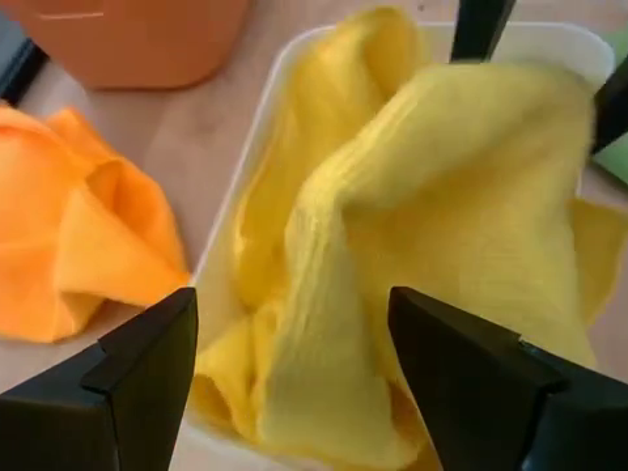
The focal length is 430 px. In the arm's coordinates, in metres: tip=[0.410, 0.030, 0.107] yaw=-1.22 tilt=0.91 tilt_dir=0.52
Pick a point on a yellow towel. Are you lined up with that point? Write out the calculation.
Yellow towel: pixel (407, 262)
Spot straight below the gripper: (292, 314)
Error right in the image ≈ 0.031 m
Error up in the image ≈ 0.013 m
Image right, in the arm's axes = (cos(yaw), sin(yaw)) = (cos(-1.22), sin(-1.22)) = (0.344, -0.939)
Image up, in the arm's axes = (-sin(yaw), cos(yaw)) = (0.939, 0.344)
Move = error right · image right + error up · image up = 0.031 · (0.344, -0.939) + 0.013 · (0.939, 0.344) = (0.023, -0.025) m
New position = tip + move = (0.410, 0.030) + (0.023, -0.025) = (0.433, 0.005) m
Length of the move = √(0.023² + (-0.025)²) = 0.034 m
Lined up (within 0.02 m)? 0.034 ≥ 0.02, so no
